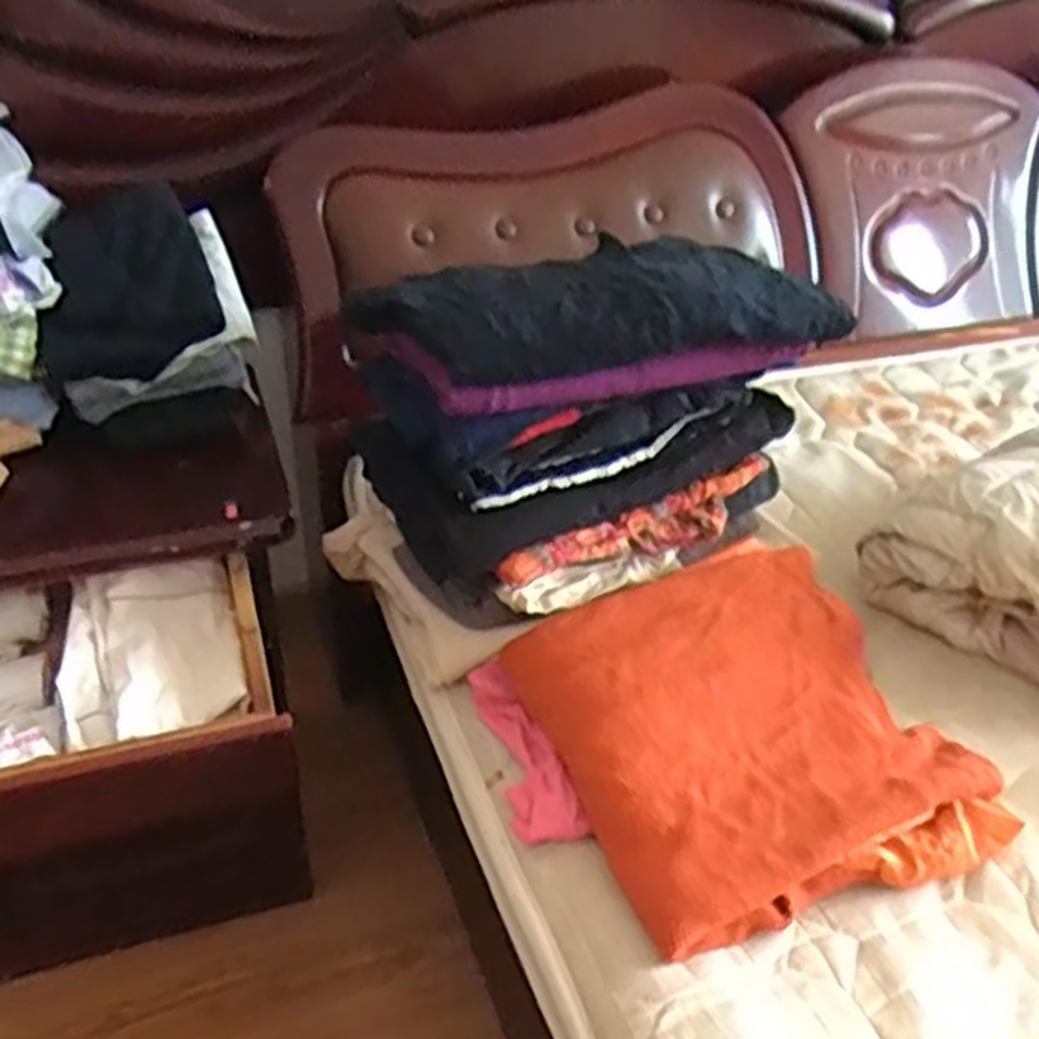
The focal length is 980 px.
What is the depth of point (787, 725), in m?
0.722
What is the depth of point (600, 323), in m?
0.799
